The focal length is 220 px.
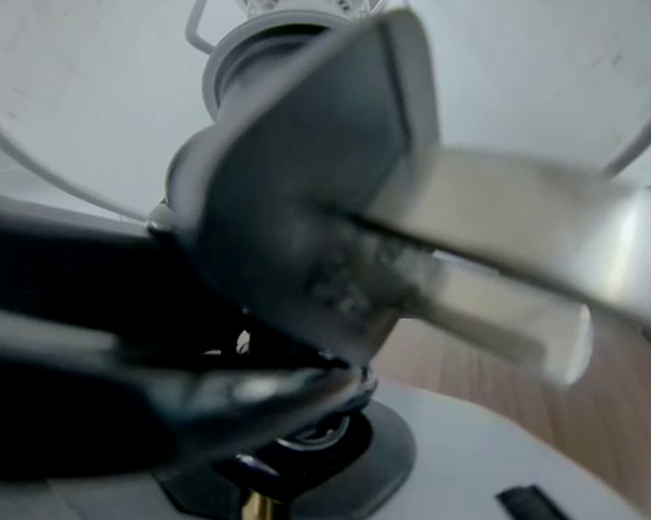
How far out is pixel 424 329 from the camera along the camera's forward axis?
0.524 metres

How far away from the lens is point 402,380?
382mm

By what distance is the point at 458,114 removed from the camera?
4.186 feet

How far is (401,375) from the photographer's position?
15.56 inches

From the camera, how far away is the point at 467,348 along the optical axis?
41.5cm

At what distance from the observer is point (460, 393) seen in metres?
0.317
